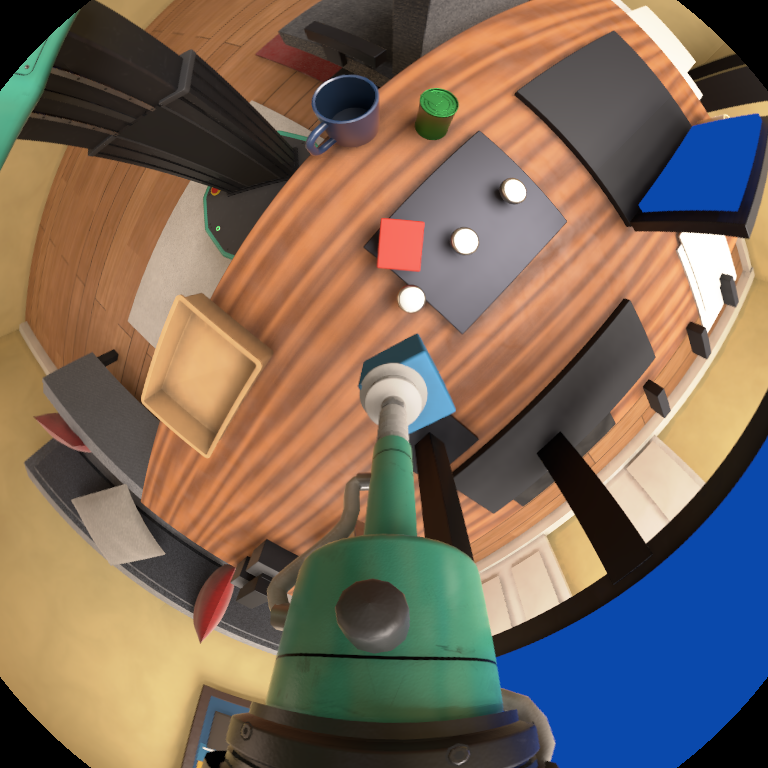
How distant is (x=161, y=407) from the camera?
418 millimetres

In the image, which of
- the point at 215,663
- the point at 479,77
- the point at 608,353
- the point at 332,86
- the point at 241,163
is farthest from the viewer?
the point at 215,663

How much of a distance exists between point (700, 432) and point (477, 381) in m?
2.148

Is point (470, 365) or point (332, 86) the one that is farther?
point (470, 365)

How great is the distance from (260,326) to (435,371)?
1.046ft

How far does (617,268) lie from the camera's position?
347 mm

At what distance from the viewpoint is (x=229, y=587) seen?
1029 mm

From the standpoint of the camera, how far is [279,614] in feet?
0.188

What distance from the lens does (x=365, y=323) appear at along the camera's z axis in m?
0.401

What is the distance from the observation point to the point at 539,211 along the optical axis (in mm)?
314

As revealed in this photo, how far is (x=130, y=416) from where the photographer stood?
1.167m

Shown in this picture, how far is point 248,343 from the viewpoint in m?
0.380

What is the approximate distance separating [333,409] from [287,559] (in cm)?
44.4

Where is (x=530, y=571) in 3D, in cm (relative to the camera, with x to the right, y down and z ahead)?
(103.7, 132.7, 158.0)

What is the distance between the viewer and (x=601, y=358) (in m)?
0.392

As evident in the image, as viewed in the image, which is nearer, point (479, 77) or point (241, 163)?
point (479, 77)

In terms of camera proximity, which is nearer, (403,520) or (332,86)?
(403,520)

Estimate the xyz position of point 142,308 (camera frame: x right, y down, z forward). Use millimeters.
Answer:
(-1370, -428, 1214)

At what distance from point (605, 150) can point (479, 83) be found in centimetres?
22.2

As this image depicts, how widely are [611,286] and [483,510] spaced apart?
495 millimetres

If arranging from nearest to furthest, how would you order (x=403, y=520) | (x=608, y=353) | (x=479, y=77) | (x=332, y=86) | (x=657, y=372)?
(x=403, y=520) → (x=332, y=86) → (x=479, y=77) → (x=608, y=353) → (x=657, y=372)

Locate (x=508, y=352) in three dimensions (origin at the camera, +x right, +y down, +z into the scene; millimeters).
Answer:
(189, -48, 413)

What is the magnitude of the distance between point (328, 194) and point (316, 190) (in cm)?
1.8
